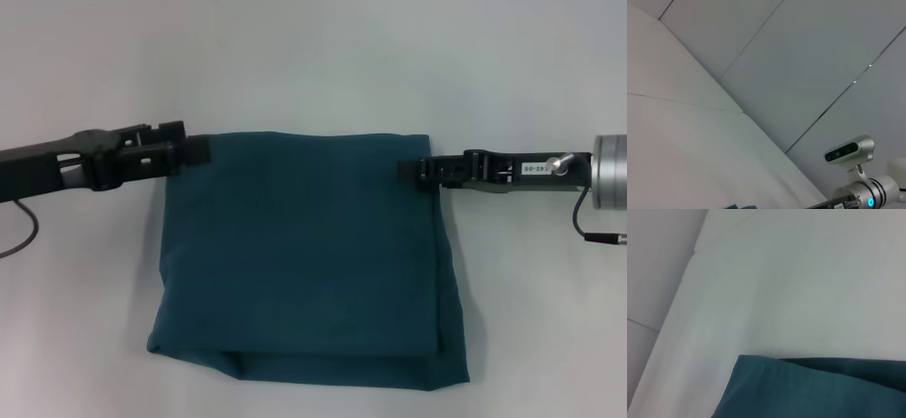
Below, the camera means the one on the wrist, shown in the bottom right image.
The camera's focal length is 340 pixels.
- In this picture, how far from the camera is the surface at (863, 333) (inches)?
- Its depth is about 11.1 in.
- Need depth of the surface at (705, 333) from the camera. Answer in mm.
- Looks like 570 mm.
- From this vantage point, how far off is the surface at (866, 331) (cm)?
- 28.0 cm from the camera.
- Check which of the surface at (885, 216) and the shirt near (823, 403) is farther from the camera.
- The surface at (885, 216), I'd say.
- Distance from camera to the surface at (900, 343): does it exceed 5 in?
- Yes
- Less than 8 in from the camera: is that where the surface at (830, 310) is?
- No
